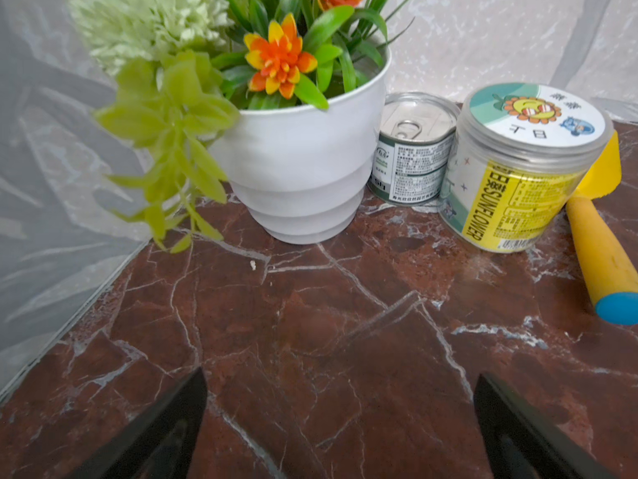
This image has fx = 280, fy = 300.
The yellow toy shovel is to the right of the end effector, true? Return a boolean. True
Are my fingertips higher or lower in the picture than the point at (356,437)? Higher.
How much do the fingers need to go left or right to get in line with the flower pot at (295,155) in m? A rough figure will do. Left by 0.02 m.
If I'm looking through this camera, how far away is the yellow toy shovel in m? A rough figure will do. Approx. 0.15 m.
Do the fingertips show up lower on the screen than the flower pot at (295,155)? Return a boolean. True.
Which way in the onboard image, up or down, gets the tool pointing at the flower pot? Up.
